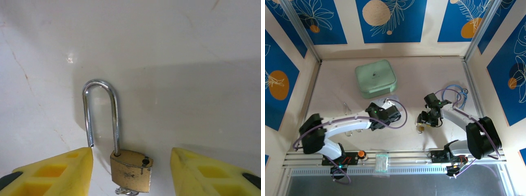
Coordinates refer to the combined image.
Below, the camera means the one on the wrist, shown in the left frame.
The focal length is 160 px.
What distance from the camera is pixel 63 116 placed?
0.399 ft

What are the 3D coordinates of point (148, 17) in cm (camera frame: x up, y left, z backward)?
(3.7, -0.8, -7.3)

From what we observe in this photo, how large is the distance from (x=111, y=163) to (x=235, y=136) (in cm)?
7.7

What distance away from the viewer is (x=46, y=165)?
0.235 ft

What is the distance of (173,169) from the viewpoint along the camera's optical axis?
0.089 meters

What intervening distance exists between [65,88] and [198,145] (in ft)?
0.304

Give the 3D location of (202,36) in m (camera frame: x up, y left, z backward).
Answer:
(0.027, -0.032, -0.070)

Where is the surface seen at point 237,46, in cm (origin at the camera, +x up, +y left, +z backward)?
(2.2, -4.6, -6.8)

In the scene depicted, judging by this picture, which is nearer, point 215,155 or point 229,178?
point 229,178

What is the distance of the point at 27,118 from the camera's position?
13.7 cm

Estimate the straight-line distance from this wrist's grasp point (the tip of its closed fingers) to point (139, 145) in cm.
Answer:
1.8

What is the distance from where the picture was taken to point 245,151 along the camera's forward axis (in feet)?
0.292

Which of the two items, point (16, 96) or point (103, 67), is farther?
point (16, 96)

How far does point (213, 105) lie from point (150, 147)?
49 millimetres

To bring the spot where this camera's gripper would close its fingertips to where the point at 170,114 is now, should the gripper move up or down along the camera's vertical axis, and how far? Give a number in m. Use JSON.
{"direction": "up", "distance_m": 0.024}

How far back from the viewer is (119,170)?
0.342ft

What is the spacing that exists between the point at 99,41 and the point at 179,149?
0.238 feet

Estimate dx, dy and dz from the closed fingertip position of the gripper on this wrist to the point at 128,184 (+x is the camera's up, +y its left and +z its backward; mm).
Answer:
(-23, 2, -10)

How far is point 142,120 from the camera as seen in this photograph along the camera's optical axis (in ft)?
0.331

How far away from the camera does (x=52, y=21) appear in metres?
0.088

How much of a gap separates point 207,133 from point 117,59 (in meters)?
0.066

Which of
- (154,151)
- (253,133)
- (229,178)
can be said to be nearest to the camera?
(229,178)

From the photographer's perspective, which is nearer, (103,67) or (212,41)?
(212,41)

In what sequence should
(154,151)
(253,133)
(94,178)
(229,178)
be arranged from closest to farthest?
(229,178), (253,133), (154,151), (94,178)

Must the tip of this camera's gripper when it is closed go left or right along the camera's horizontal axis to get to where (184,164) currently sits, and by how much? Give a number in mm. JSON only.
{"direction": "right", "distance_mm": 24}

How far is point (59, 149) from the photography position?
0.144 meters

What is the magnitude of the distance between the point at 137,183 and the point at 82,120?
5.7 cm
